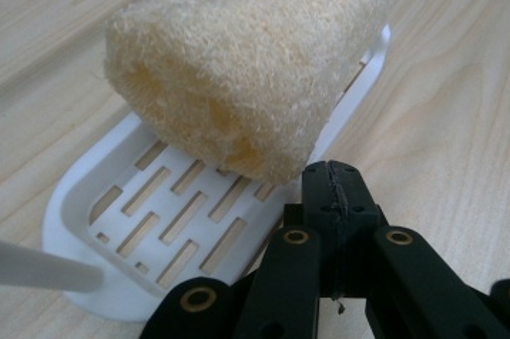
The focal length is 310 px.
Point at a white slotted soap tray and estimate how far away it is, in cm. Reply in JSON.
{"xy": [161, 220], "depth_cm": 11.2}
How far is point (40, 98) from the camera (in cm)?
13.1
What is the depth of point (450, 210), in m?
0.127
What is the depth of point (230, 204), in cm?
11.7
